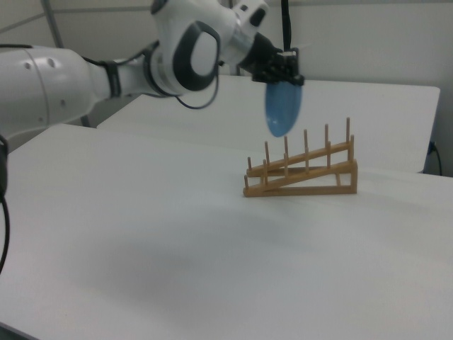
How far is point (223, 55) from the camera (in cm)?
79.4
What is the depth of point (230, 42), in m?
0.771
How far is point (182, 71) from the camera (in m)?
0.709
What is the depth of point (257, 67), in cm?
83.7
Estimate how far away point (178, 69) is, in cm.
70.9
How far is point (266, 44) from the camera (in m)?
0.825
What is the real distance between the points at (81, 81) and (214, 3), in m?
0.285
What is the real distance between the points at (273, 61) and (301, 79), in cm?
9.3
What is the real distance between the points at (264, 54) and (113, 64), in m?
0.282
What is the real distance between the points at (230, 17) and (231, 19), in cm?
0.4
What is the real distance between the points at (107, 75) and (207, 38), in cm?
18.2
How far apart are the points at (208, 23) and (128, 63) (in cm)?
16.2
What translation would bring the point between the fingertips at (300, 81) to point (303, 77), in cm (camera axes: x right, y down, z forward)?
0.3, -0.6, -1.6
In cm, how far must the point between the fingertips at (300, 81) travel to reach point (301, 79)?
2.1
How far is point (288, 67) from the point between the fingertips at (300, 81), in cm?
5.2
